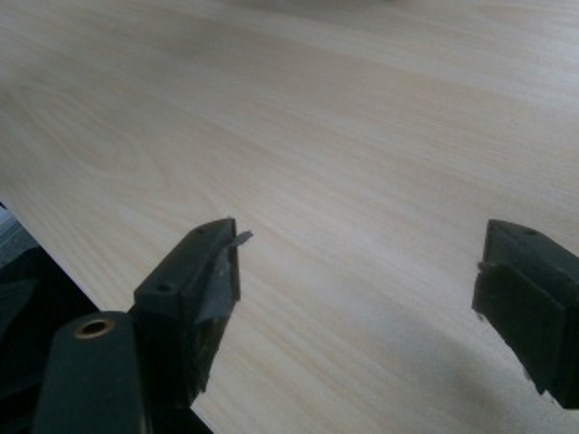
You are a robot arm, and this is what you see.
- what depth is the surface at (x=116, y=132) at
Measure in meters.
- 0.256 m
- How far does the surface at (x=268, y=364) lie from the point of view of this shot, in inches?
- 5.7 in
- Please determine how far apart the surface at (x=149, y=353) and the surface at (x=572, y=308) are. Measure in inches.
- 2.9 in
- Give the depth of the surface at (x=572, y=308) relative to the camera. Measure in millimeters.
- 63 mm
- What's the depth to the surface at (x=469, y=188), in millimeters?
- 159 mm
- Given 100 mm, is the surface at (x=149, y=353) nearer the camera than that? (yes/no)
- yes
